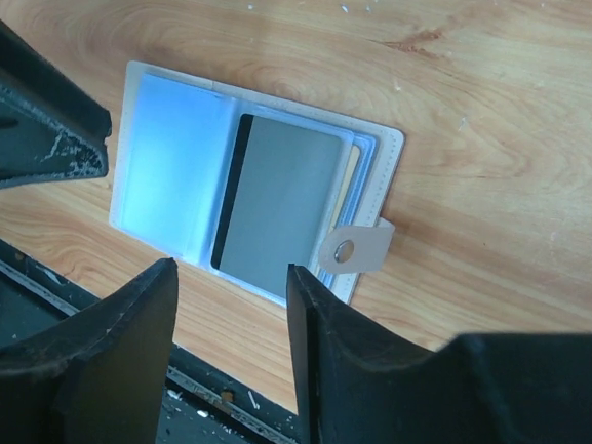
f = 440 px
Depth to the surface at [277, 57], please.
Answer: The surface at [277, 57] sits about 21.9 cm away.
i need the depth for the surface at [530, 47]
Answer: Roughly 18.3 cm from the viewpoint.
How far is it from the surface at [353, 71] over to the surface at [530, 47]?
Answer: Straight line: 7.0 cm.
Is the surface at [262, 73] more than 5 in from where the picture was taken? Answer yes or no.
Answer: yes
